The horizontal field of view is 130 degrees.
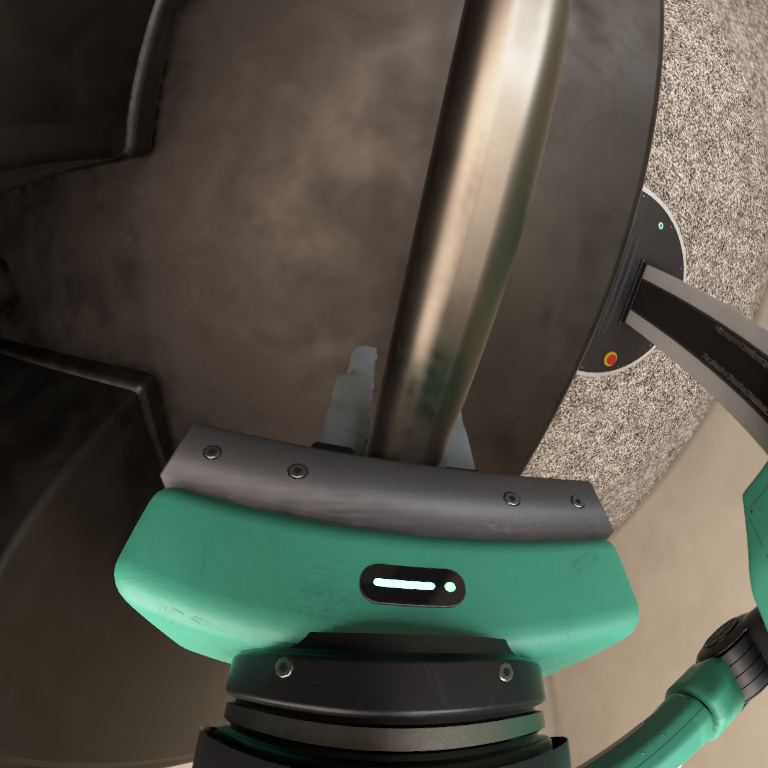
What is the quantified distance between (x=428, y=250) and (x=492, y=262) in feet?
0.04

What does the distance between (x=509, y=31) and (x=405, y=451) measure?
8.9cm

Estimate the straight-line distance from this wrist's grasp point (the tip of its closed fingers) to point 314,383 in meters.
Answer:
0.16

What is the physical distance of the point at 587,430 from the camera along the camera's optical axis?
1.32 meters

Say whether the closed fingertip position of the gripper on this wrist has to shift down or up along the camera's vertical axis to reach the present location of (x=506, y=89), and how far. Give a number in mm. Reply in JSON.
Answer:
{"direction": "up", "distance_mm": 40}

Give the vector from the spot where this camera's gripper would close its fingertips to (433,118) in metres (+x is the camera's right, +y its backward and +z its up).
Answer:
(0.030, -0.022, 0.181)

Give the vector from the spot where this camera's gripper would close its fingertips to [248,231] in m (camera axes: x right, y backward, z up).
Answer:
(-0.113, -0.069, 0.114)

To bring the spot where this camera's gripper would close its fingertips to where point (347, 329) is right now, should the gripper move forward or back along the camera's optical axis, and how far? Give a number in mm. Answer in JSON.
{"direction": "forward", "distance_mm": 113}

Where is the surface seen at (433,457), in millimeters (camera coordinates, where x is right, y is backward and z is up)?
(12, -81, -18)

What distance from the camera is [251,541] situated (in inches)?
2.08

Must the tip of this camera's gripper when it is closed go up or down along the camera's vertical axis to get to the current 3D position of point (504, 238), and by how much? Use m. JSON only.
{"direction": "up", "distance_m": 0.018}

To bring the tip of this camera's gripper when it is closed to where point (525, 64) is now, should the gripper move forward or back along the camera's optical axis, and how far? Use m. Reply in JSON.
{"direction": "back", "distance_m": 0.131}

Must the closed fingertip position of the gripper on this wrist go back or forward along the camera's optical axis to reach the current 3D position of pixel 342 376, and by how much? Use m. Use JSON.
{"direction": "back", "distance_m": 0.034}

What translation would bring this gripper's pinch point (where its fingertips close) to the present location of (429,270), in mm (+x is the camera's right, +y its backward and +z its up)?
(3, 108, 13)

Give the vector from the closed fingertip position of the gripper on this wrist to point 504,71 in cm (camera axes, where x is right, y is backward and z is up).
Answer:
(1.4, 13.0, 4.3)

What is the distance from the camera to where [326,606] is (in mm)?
46

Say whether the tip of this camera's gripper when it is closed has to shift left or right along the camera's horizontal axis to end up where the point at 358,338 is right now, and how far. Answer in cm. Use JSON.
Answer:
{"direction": "left", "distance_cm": 2.7}

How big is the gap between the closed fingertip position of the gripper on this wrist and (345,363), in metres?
0.14

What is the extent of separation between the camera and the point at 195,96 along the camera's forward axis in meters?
0.17
